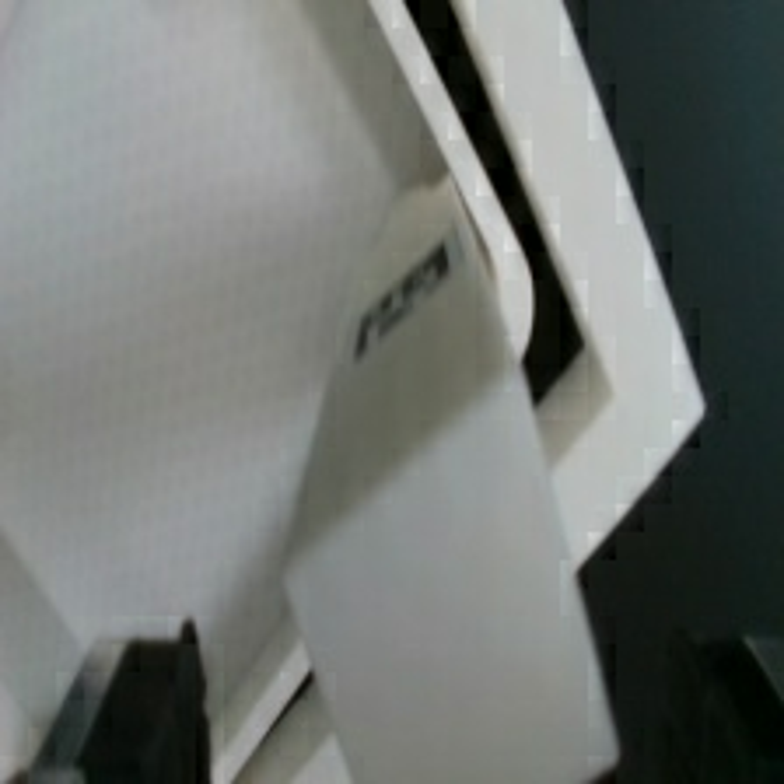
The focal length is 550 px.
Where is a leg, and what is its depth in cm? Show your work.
Location: (421, 526)
Opposite edges: (297, 533), (545, 471)
Apparent span = √((545 − 297)² + (533 − 471)²) = 256 px
Actual span ≈ 3.0 cm
Distance from the camera = focal length × actual span / apparent span = 550 × 3.0 / 256 = 6.4 cm
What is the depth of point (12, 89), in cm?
17.8
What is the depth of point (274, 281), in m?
0.190
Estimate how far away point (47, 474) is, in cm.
20.2
